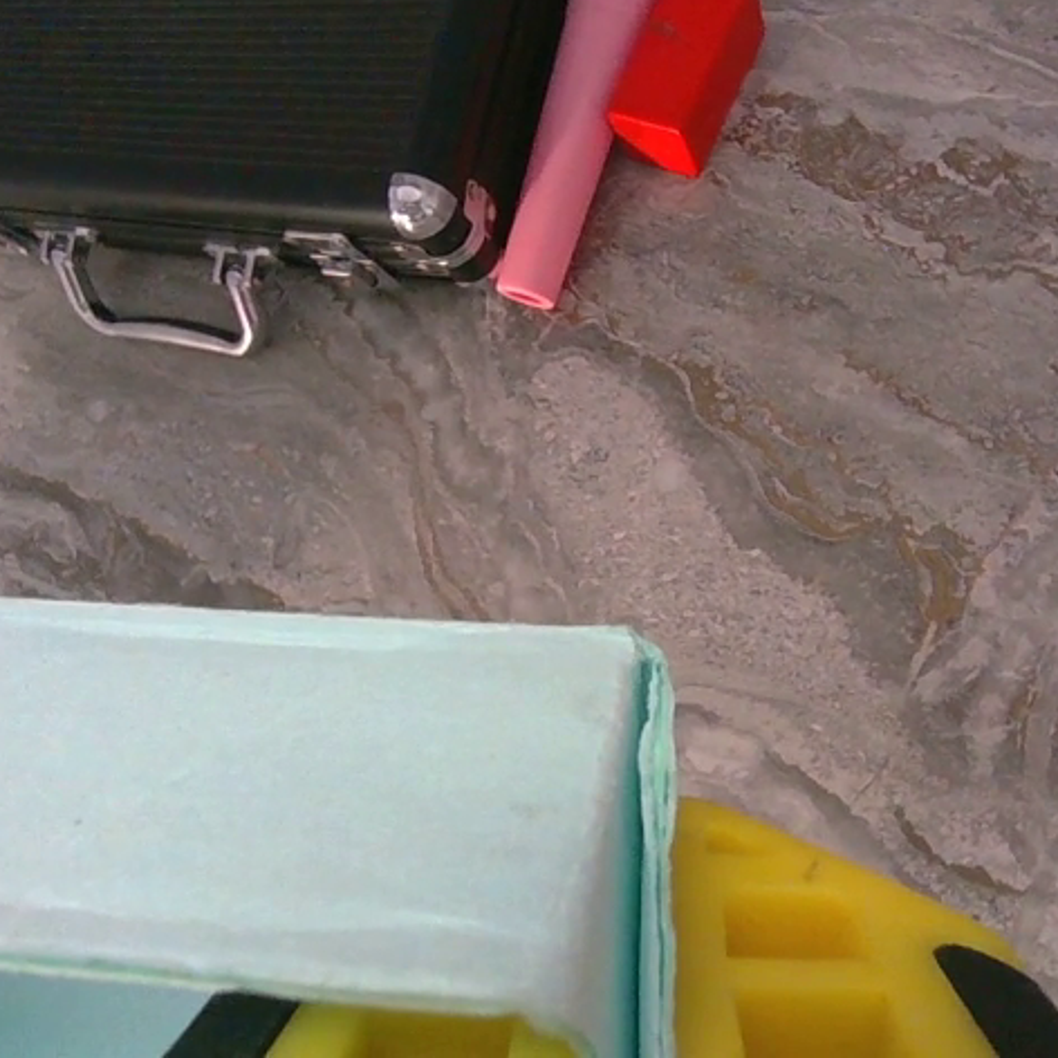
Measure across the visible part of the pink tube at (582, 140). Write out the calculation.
True size ≈ 2.5 cm
Edges: (539, 128), (607, 148)
Apparent size = √((607 − 539)² + (148 − 128)²) = 71 px
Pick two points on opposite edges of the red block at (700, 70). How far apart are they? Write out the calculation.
True size ≈ 3.9 cm
Edges: (636, 41), (738, 88)
Apparent size = √((738 − 636)² + (88 − 41)²) = 112 px
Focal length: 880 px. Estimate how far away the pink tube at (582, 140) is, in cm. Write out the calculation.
Distance = focal length × true size ÷ apparent size = 880 × 2.5 ÷ 71 = 31.0 cm
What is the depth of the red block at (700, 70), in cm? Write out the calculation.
Distance = focal length × true size ÷ apparent size = 880 × 3.9 ÷ 112 = 30.6 cm
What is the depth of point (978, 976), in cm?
5.9
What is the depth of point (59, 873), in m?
0.056
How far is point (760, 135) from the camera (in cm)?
31.1
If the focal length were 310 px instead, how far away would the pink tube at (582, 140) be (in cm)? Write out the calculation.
Distance = focal length × true size ÷ apparent size = 310 × 2.5 ÷ 71 = 10.9 cm
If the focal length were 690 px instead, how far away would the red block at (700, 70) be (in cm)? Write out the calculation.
Distance = focal length × true size ÷ apparent size = 690 × 3.9 ÷ 112 = 24.0 cm
